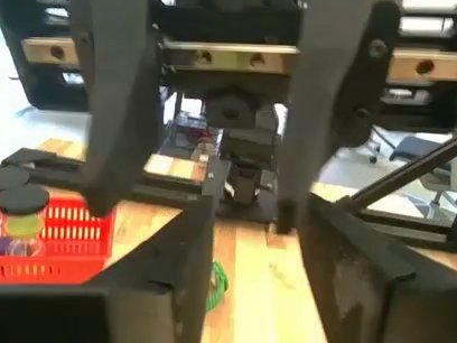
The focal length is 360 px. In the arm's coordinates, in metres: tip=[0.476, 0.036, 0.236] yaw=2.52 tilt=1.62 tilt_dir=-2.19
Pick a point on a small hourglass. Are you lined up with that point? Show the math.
Small hourglass: at (24, 201)
Spot straight below the gripper: (259, 207)
Gap right in the picture ≈ -0.185 m
Gap up in the picture ≈ 0.215 m
Picture right, in the arm's axes = (cos(yaw), sin(yaw)) = (cos(2.52), sin(2.52)) = (-0.813, 0.582)
Picture up, in the arm's axes = (-sin(yaw), cos(yaw)) = (-0.582, -0.813)
Move = gap right × picture right + gap up × picture up = -0.185 × (-0.813, 0.582) + 0.215 × (-0.582, -0.813) = (0.025, -0.282) m
Target = tip + move = (0.476, 0.036) + (0.025, -0.282) = (0.501, -0.246) m
Length of the move = √(0.025² + (-0.282)²) = 0.283 m
Lined up (within 0.02 m)? 0.283 ≥ 0.02, so no
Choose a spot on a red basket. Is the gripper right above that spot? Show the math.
Red basket: at (75, 235)
Spot straight below the gripper: (259, 207)
Gap right in the picture ≈ -0.165 m
Gap up in the picture ≈ 0.297 m, after correcting for the viewing angle (in raw pixels, the point is below the landing spot)
Picture right, in the arm's axes = (cos(yaw), sin(yaw)) = (cos(2.52), sin(2.52)) = (-0.813, 0.582)
Picture up, in the arm's axes = (-sin(yaw), cos(yaw)) = (-0.582, -0.813)
Move = gap right × picture right + gap up × picture up = -0.165 × (-0.813, 0.582) + 0.297 × (-0.582, -0.813) = (-0.039, -0.337) m
Target = tip + move = (0.476, 0.036) + (-0.039, -0.337) = (0.437, -0.301) m
Length of the move = √((-0.039)² + (-0.337)²) = 0.339 m
Lined up (within 0.02 m)? 0.339 ≥ 0.02, so no
